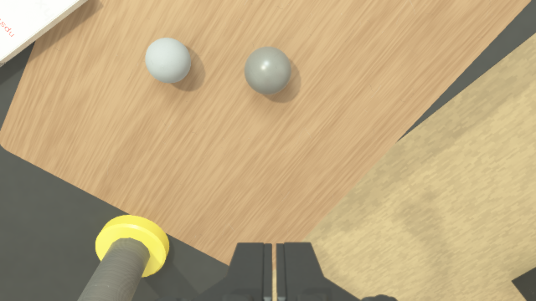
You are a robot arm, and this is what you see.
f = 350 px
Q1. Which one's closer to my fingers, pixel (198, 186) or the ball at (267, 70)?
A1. the ball at (267, 70)

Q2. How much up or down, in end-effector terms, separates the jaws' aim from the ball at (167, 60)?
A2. 0.002m up

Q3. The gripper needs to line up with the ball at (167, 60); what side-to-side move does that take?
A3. 0.095m to the left

